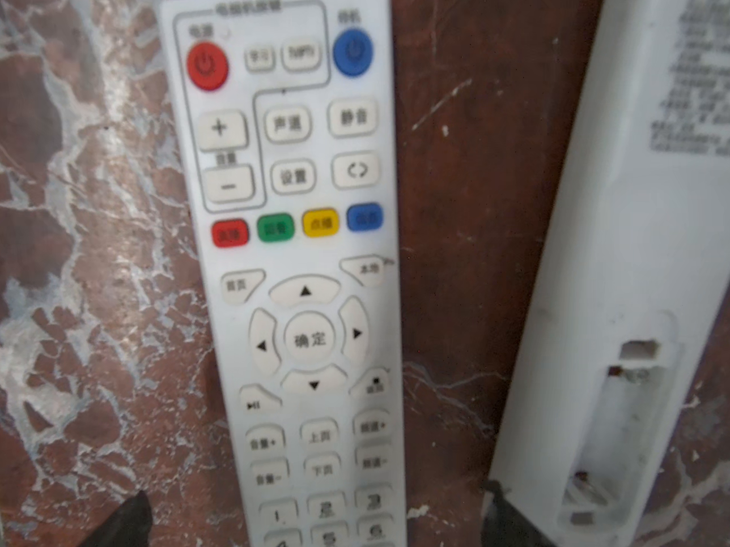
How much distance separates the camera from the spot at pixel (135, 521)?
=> 0.077m
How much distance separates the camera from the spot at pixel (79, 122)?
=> 0.089m
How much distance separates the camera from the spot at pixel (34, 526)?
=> 0.112m
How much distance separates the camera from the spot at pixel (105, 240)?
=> 0.096m
